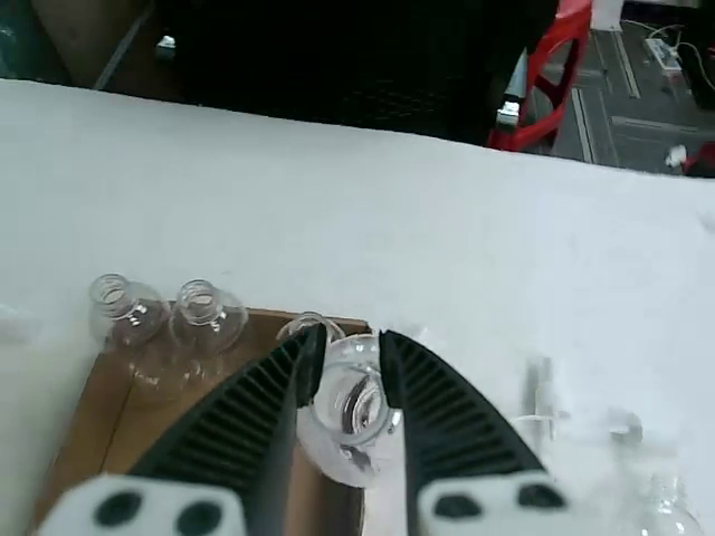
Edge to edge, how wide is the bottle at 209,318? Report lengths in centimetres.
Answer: 3.4
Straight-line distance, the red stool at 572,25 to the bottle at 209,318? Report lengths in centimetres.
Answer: 127.8
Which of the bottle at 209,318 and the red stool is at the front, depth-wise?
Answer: bottle
